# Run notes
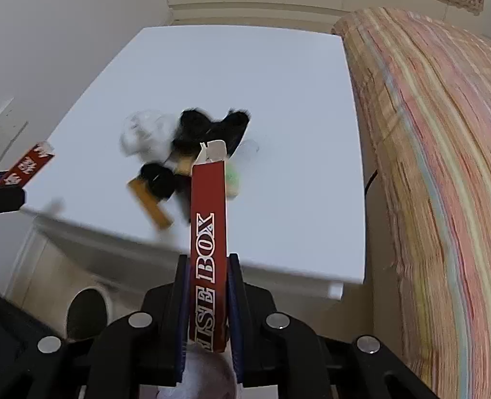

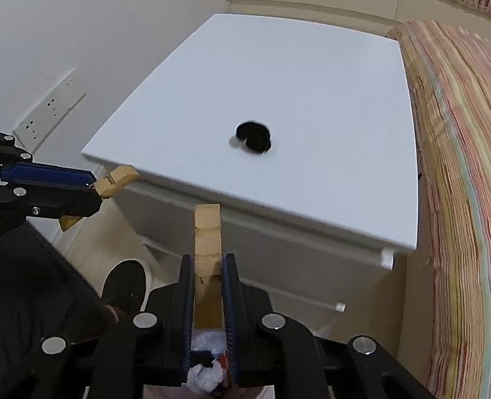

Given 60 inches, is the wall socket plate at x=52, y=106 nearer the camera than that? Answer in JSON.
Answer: {"estimate": true}
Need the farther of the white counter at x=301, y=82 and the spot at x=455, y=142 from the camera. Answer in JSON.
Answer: {"estimate": "spot at x=455, y=142"}
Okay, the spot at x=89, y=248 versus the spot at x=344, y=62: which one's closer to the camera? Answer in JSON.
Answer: {"estimate": "spot at x=344, y=62"}
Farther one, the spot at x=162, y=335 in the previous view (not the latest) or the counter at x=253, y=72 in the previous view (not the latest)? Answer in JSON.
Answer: {"estimate": "counter at x=253, y=72 in the previous view (not the latest)"}
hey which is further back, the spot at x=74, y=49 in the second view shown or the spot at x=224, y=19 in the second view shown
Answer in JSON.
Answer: {"estimate": "spot at x=74, y=49 in the second view shown"}
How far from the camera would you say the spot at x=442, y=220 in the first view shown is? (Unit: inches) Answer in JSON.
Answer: {"estimate_in": 13.7}
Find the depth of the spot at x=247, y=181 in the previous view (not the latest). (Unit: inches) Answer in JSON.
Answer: {"estimate_in": 9.9}
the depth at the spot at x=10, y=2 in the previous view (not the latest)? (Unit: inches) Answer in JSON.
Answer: {"estimate_in": 17.3}
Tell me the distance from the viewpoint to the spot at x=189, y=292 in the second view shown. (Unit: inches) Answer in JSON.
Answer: {"estimate_in": 3.9}
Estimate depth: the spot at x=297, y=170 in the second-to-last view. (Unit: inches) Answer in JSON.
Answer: {"estimate_in": 10.2}
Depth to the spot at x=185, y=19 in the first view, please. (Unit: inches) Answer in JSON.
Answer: {"estimate_in": 61.0}
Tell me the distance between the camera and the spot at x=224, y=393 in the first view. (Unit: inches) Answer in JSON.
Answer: {"estimate_in": 20.3}
